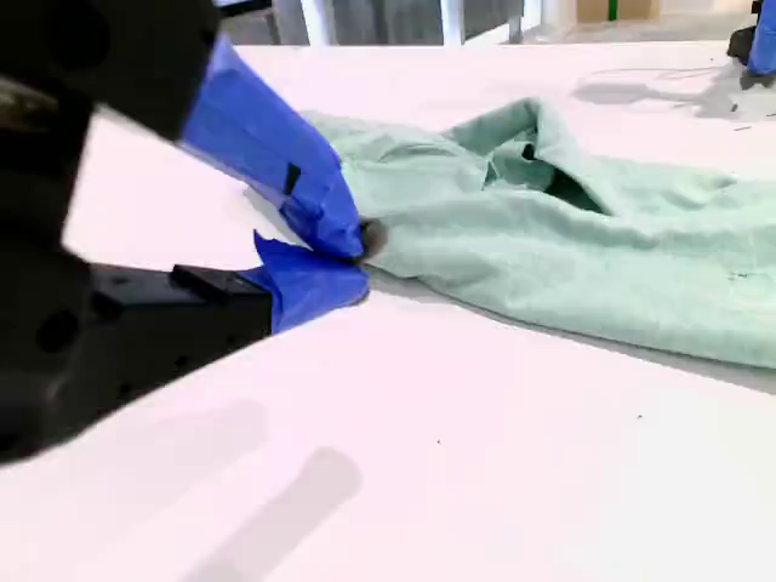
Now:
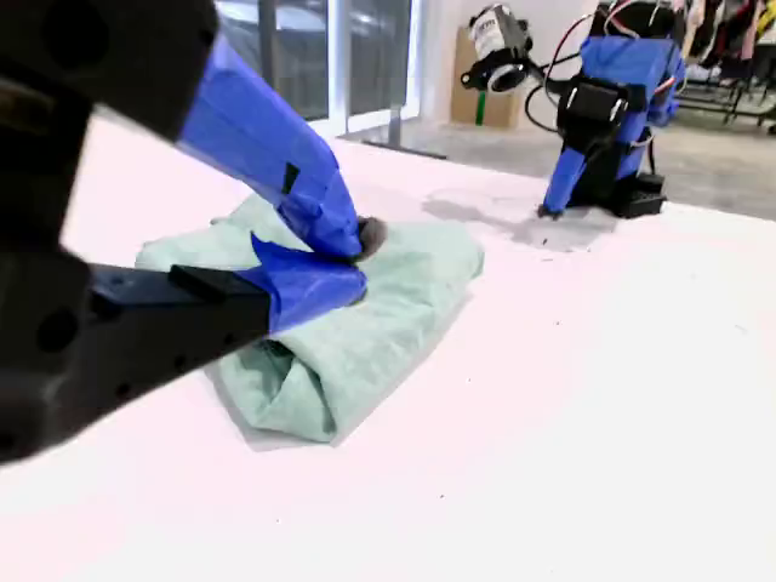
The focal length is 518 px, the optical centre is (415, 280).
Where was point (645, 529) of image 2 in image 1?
out of view
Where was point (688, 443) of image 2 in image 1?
out of view
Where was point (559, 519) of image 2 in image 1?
out of view
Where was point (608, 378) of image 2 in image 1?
out of view
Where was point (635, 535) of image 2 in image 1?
out of view
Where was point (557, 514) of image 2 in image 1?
out of view
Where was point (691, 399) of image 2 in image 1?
out of view
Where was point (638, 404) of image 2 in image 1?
out of view
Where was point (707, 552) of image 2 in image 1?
out of view
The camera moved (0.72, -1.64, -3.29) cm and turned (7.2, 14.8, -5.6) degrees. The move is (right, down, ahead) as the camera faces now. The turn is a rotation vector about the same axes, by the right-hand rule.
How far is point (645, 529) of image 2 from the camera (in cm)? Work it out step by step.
In image 1: out of view, so can't triangulate
Estimated depth ≈ 17.5 cm
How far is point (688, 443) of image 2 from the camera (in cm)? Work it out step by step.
In image 1: out of view, so can't triangulate
Estimated depth ≈ 21.8 cm
